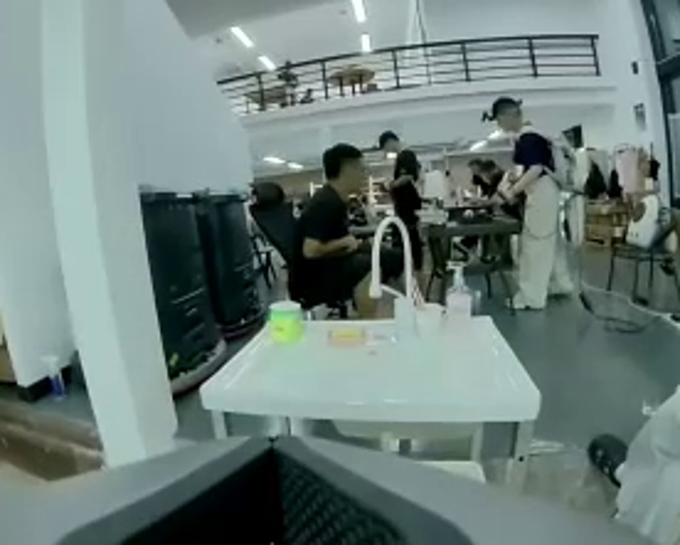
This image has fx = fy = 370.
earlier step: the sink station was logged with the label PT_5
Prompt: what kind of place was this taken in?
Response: a big indoor workspace with an upper level

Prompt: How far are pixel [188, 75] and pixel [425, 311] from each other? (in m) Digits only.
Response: 3.69

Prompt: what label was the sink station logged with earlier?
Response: it was PT_5

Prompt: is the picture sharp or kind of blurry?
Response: it's kind of blurry and low-res, especially in the background.

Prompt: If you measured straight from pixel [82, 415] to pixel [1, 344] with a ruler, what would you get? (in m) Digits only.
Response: 0.71

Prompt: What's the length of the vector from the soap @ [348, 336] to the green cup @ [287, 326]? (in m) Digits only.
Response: 0.18

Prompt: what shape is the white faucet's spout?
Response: it's a tall curved arch, like an upside-down u.

